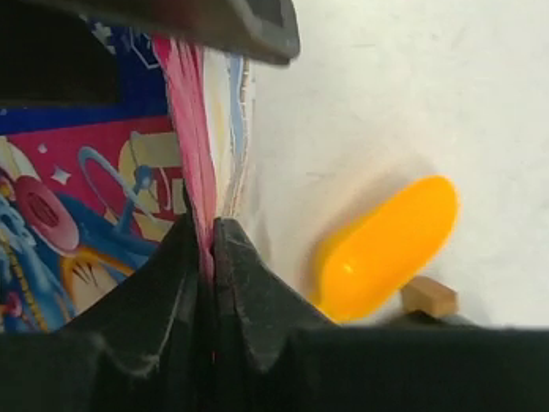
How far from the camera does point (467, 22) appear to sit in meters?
0.485

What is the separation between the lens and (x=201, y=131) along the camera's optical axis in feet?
0.433

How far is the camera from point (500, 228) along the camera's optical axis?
0.537 meters

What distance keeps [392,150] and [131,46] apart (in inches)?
13.88

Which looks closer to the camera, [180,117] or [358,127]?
[180,117]

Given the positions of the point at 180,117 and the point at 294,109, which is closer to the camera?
the point at 180,117

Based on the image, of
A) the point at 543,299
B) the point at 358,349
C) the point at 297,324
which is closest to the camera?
the point at 358,349

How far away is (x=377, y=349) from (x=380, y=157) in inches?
17.84

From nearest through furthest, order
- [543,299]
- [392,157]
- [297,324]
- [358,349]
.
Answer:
1. [358,349]
2. [297,324]
3. [392,157]
4. [543,299]

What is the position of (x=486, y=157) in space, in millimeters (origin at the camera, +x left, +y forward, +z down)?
(-171, 517, -40)

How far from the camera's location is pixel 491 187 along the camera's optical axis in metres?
0.525

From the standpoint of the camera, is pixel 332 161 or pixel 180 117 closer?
pixel 180 117

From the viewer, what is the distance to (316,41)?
440 mm

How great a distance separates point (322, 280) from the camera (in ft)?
1.451

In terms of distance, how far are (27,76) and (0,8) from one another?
0.054 ft

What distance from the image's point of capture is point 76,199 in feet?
0.633

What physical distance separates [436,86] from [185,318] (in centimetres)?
43.2

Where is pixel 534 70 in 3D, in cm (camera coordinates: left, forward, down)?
(-21.2, 51.8, -11.2)

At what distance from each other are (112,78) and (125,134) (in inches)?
0.62

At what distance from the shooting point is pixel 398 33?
0.464 meters

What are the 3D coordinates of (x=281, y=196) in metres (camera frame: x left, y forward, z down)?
(-0.004, 0.454, -0.007)

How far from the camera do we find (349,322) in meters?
0.456

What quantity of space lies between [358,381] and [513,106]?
1.729 ft
